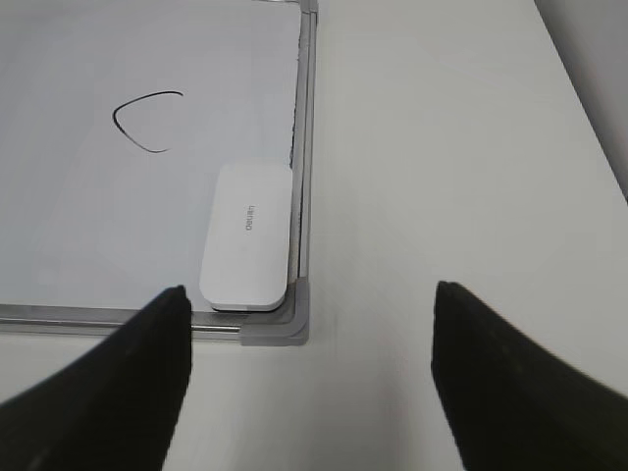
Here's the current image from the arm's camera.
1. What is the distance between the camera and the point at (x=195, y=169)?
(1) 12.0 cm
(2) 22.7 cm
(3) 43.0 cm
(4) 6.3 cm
(3)
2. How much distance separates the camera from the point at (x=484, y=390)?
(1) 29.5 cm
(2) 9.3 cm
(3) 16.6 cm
(2)
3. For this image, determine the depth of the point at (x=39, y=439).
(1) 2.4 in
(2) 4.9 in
(1)
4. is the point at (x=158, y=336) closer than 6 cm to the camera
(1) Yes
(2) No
(2)
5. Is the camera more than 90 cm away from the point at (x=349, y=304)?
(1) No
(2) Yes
(1)
